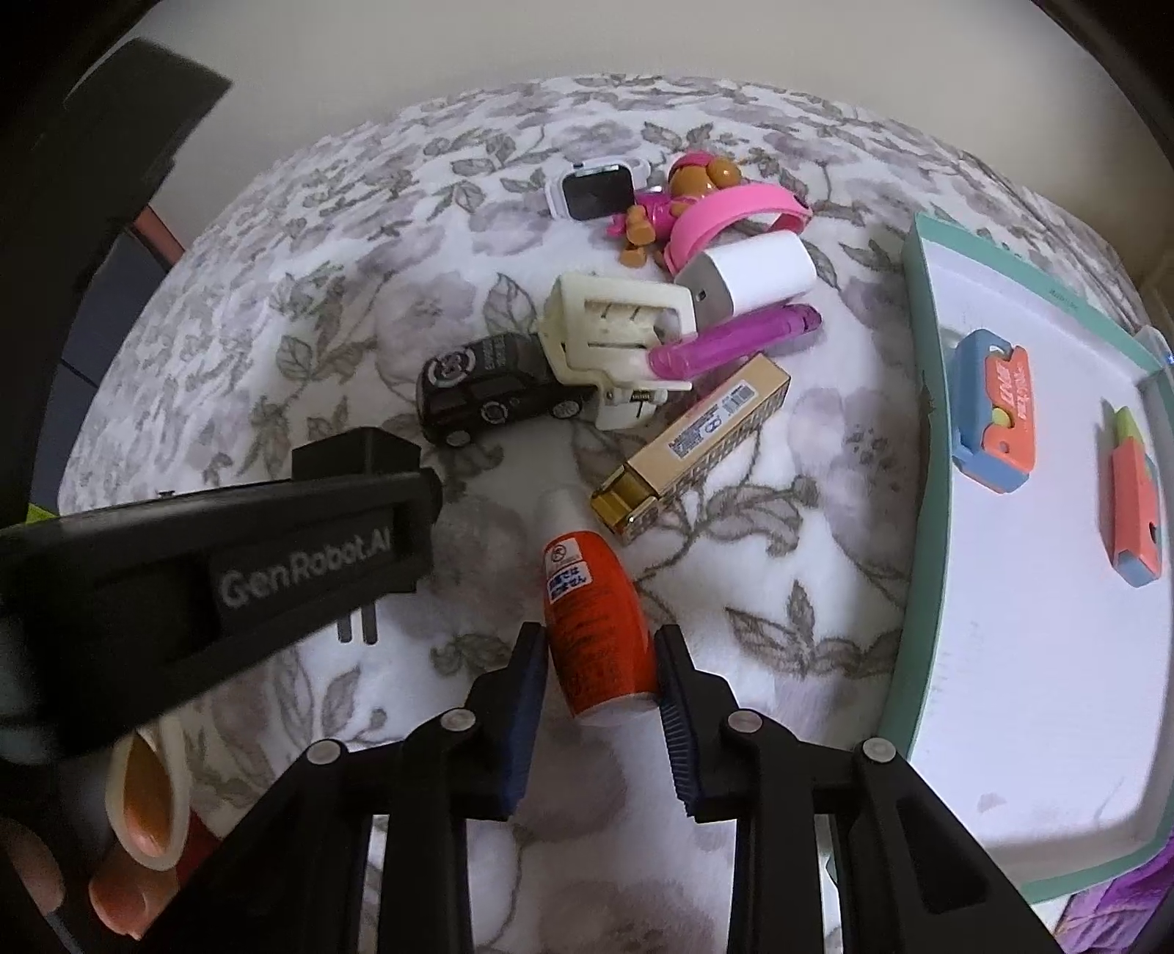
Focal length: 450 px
[request] Pulling a blind down over this picture from the top, which disappears first: the glossy black toy car or the orange glue bottle at x=596, y=627?
[reply] the glossy black toy car
[request] If fog creeps into the image from the bottom edge, which of the orange glue bottle at x=596, y=627 or the glossy black toy car is swallowed first?
[reply] the orange glue bottle
